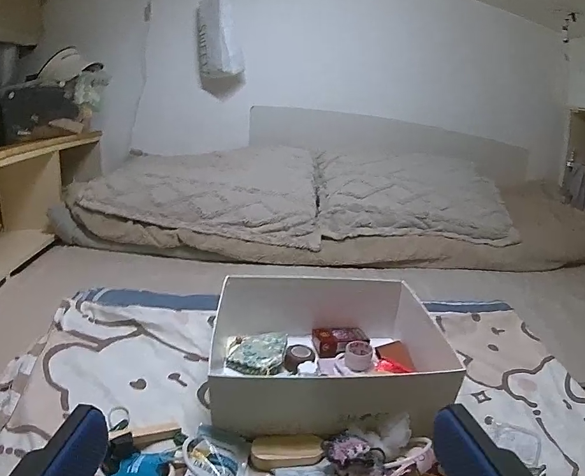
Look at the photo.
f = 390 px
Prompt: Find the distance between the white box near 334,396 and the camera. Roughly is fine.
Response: 40 cm

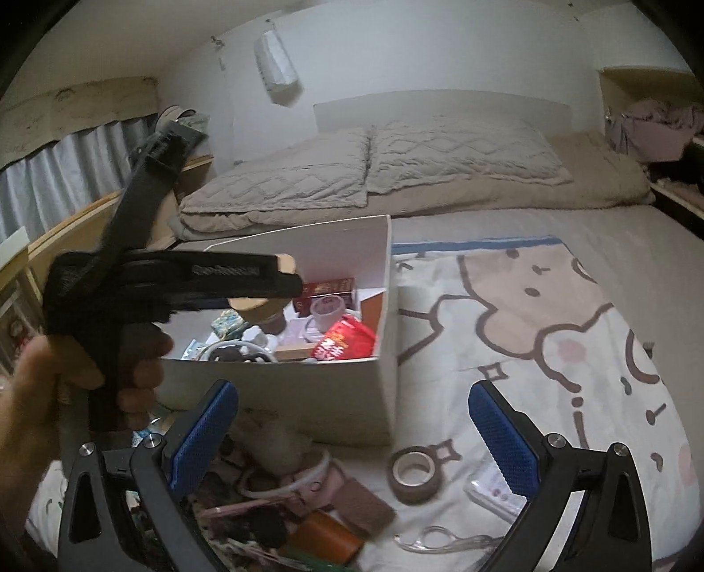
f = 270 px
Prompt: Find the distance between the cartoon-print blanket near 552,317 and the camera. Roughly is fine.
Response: 28 cm

